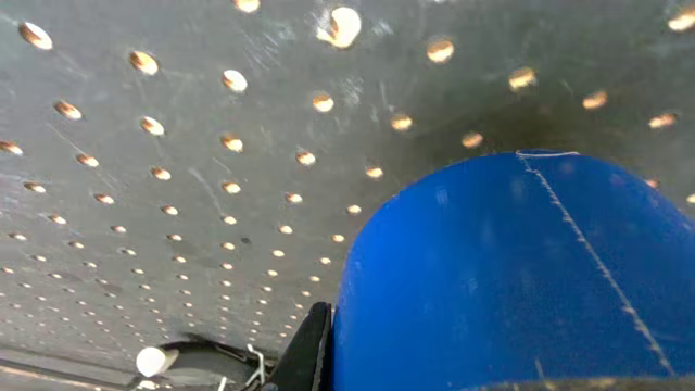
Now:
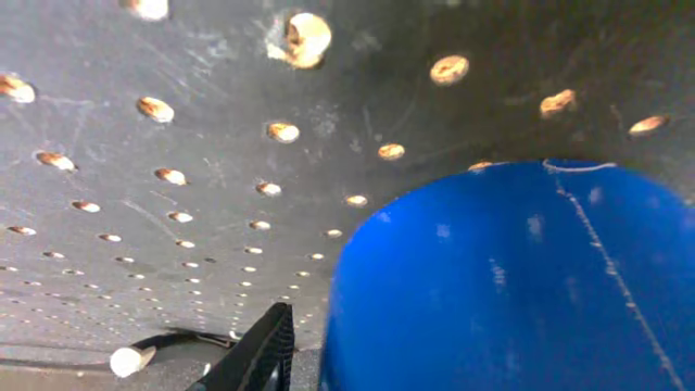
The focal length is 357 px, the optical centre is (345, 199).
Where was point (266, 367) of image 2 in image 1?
on the gripper
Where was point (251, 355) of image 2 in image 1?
on the gripper
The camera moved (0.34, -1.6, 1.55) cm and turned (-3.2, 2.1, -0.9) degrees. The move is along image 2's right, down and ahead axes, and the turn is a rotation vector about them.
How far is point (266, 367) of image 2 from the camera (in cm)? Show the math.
Same point in image 1: it moves with the camera, so can't triangulate
Depth by eye: about 7.4 cm
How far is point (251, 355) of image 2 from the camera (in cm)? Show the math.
Same point in image 1: it moves with the camera, so can't triangulate
Depth by eye: about 7.0 cm
